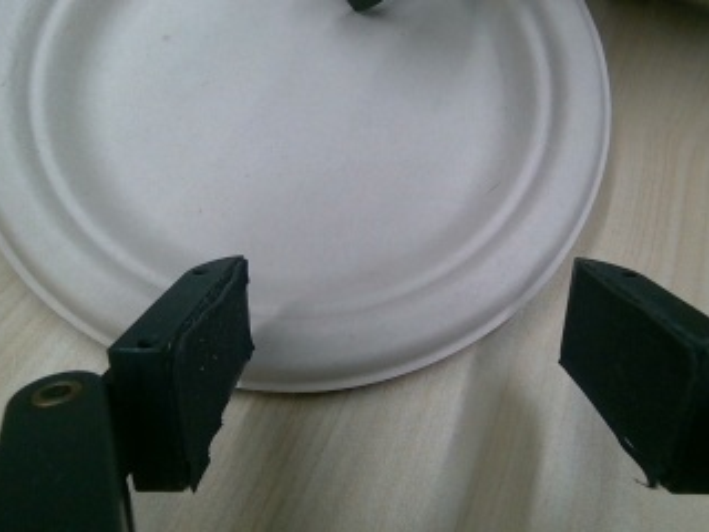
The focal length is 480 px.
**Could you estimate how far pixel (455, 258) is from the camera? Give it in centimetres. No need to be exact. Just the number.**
12

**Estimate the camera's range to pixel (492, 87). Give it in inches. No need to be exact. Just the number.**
6

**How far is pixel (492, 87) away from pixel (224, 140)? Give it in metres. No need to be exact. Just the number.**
0.09

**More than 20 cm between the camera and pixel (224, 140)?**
No.

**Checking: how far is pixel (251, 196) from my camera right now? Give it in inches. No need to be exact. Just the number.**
5

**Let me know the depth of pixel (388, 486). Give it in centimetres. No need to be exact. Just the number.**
10

